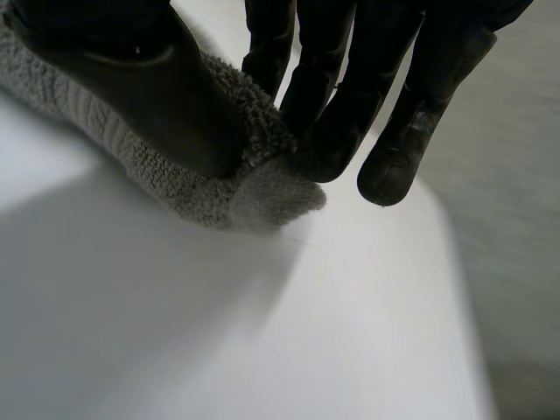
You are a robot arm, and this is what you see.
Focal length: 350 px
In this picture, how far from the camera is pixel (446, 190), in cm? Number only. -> 58.8
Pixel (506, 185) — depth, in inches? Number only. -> 21.8
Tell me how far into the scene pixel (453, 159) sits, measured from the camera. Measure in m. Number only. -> 0.563
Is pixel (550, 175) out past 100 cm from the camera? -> no
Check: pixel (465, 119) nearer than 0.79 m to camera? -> yes
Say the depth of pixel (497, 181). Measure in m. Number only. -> 0.556
